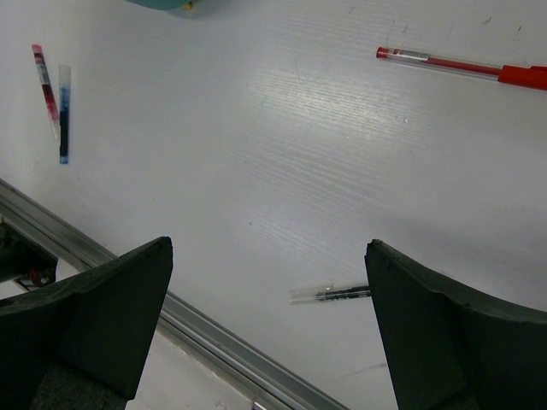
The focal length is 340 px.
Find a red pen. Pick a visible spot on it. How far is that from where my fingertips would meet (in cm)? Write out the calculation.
Where the fingertips would meet: at (267, 245), depth ≈ 14.9 cm
Red pen: at (37, 49), depth ≈ 49.0 cm
Ahead = object depth - fingertip depth = 49.0 - 14.9 = 34.1 cm
Right of the fingertips ≈ -35.5 cm
Down from the fingertips ≈ -24.6 cm
Total distance = √(ahead² + right² + down²) = √(34.1² + (-35.5)² + (-24.6)²) = 55.0 cm
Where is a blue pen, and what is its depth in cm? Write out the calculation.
Pixel: (63, 68)
Edge pixels: (64, 65), (64, 163)
Size in the image = 163 - 65 = 98 px
Actual size ≈ 14.0 cm
Depth = focal length · actual size / size in the image = 340 · 14.0 / 98 = 48.6 cm
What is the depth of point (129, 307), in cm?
10.8
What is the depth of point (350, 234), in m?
0.29
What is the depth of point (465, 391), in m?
0.07
